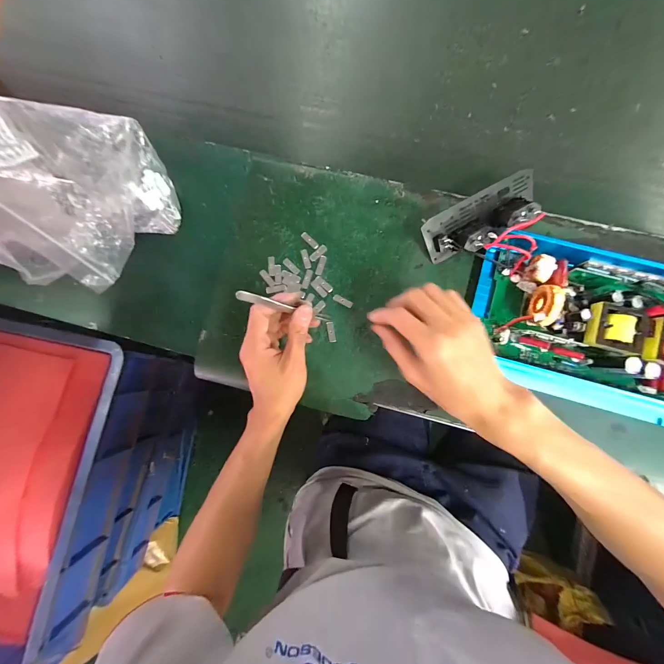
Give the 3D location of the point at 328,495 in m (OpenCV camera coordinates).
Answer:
(-0.006, 0.246, 0.437)

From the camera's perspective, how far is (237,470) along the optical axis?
0.317 meters

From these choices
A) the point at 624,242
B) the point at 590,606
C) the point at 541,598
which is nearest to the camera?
the point at 624,242

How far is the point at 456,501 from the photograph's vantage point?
0.467 m

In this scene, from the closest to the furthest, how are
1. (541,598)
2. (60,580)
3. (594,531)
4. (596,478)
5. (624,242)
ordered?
(596,478) → (594,531) → (624,242) → (60,580) → (541,598)

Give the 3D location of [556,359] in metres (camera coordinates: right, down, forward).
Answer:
(0.253, 0.030, 0.327)

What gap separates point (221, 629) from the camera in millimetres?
249

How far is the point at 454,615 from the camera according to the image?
10.70 inches

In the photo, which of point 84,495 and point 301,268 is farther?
point 84,495

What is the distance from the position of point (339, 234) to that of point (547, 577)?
107.7 cm

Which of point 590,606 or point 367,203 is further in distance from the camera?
point 590,606

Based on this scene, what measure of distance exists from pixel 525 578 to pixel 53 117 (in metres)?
1.327

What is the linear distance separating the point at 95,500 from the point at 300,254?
57.3 centimetres

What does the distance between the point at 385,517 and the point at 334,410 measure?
181mm

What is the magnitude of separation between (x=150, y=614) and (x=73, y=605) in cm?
47.7

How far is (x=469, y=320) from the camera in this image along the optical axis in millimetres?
260

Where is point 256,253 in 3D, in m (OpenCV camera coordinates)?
(-0.099, -0.103, 0.378)

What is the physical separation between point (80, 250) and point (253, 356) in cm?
19.5

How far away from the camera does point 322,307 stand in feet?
1.203

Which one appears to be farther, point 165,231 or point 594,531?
point 165,231

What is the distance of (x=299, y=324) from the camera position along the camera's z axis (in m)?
0.296

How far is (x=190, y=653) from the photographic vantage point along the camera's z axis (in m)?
0.208

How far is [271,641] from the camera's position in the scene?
22.3cm
